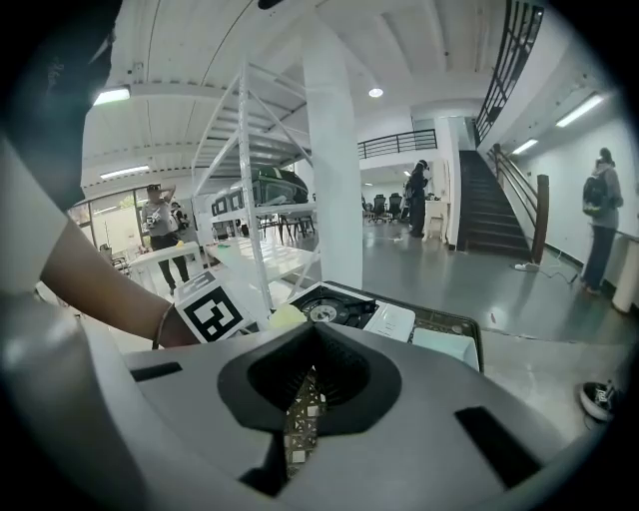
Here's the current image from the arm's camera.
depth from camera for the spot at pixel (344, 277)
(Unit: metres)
1.063 metres
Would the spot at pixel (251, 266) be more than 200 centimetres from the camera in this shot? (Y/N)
N
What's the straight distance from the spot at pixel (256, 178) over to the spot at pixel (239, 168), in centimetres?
60.8 centimetres
